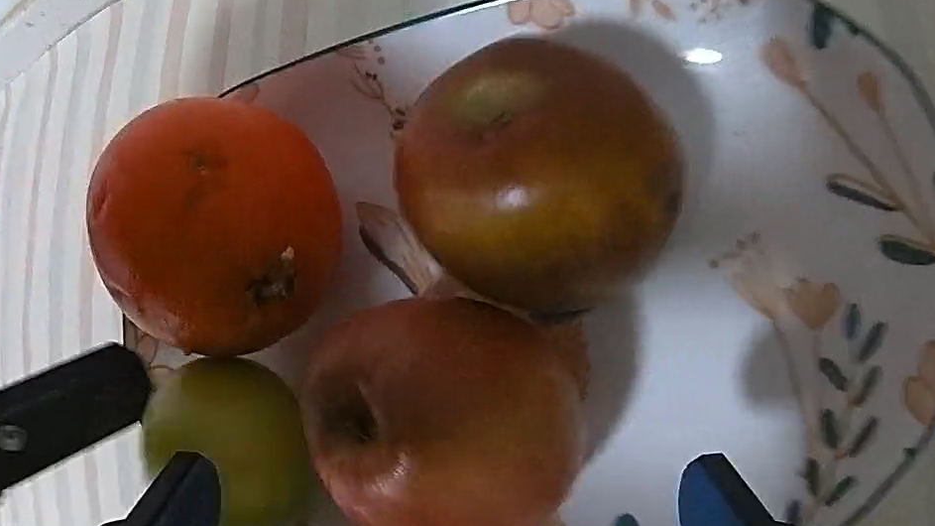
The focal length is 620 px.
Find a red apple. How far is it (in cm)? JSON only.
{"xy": [440, 426], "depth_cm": 11.7}
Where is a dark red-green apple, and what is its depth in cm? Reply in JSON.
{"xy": [536, 171], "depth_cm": 11.7}
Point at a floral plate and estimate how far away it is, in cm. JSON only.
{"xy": [859, 251], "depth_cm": 12.9}
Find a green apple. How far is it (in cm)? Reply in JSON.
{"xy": [228, 445], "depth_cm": 15.1}
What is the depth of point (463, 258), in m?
0.131
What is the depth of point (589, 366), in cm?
16.4
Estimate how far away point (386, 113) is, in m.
0.194
